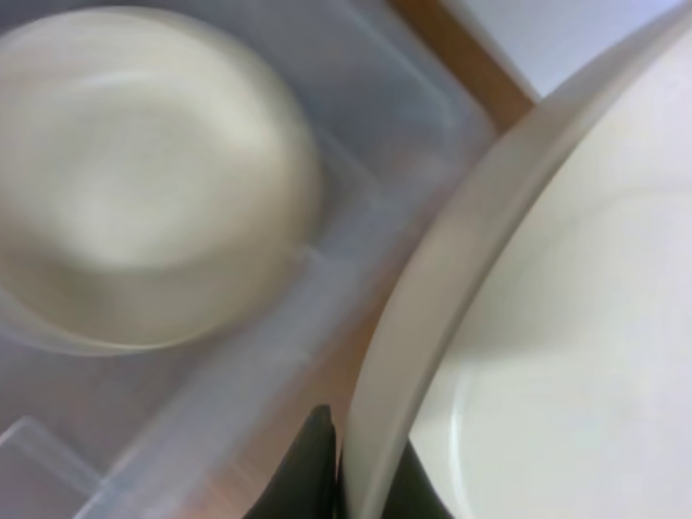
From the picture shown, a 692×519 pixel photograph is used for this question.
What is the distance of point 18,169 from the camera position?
0.305 meters

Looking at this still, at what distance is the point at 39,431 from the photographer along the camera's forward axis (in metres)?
0.296

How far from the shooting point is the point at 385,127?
1.246ft

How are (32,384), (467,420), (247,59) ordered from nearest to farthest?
(467,420) < (32,384) < (247,59)

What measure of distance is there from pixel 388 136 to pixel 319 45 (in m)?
0.090

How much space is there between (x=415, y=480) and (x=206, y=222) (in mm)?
293

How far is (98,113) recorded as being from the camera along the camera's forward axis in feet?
1.044

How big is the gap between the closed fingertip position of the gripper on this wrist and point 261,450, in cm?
26.4

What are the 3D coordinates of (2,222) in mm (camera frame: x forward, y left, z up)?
(300, 225, 24)

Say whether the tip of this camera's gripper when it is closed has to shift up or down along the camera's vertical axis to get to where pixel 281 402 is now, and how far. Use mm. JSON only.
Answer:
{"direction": "down", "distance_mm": 69}

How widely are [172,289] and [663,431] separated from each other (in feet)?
0.937

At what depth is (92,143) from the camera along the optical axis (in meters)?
0.316

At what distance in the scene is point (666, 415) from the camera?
0.429ft

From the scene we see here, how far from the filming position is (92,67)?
31.9 centimetres

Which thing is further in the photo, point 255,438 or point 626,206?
point 255,438

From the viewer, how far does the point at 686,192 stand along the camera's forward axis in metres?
0.119

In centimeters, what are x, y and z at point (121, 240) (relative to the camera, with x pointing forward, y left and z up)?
(31.6, 15.3, 1.3)

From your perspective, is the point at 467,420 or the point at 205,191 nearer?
the point at 467,420

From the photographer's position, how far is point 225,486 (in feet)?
1.060

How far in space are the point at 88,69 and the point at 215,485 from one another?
30.1 centimetres

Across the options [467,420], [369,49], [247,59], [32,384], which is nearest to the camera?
[467,420]

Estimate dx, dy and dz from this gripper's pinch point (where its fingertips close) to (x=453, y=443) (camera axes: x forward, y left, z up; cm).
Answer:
(1.9, -2.7, -1.0)

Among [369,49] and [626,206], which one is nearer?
[626,206]

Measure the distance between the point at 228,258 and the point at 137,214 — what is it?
68 mm

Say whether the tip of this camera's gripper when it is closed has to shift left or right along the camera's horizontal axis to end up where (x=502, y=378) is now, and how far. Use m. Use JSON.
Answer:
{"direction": "right", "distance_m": 0.040}

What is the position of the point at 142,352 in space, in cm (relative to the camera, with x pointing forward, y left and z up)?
(31.6, 13.9, -6.3)

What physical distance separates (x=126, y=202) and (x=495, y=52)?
332 millimetres
